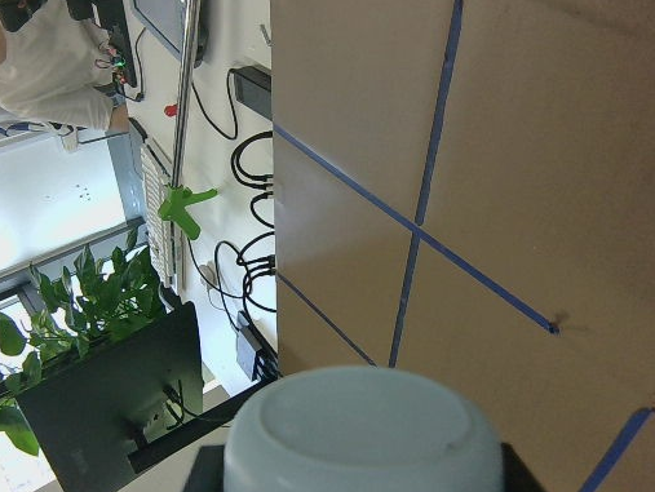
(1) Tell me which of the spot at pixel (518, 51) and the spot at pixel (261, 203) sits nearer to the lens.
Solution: the spot at pixel (518, 51)
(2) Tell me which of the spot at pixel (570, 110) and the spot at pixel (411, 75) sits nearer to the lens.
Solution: the spot at pixel (570, 110)
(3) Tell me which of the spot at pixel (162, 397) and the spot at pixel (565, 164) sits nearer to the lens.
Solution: the spot at pixel (565, 164)
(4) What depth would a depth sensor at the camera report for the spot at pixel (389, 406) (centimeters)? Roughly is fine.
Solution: 13 cm
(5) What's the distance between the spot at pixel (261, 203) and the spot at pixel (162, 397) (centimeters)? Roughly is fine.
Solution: 46 cm
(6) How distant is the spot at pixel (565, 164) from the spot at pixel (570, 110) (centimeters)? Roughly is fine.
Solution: 4 cm
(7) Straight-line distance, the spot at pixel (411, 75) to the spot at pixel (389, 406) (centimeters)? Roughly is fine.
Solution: 42 cm
